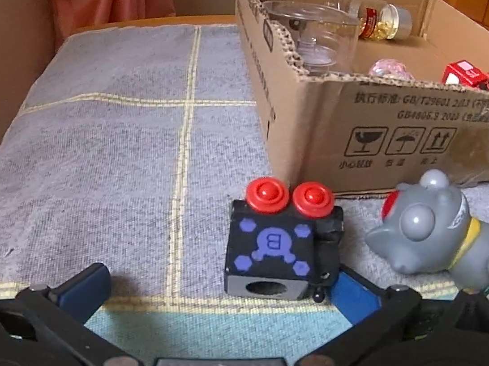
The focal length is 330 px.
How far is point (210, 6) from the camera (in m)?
0.819
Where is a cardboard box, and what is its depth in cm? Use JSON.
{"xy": [353, 133], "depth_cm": 14.4}
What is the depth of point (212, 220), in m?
0.171
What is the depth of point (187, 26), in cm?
32.9
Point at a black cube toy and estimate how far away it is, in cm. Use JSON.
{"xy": [281, 254], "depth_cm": 13.0}
